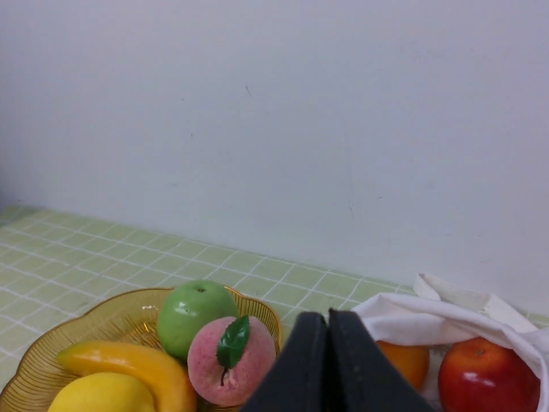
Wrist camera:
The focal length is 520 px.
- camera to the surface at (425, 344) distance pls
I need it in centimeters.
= 40.7
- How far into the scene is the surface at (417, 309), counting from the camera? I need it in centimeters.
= 39.6
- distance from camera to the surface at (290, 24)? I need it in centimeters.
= 55.4
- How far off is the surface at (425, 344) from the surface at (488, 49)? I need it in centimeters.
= 26.8
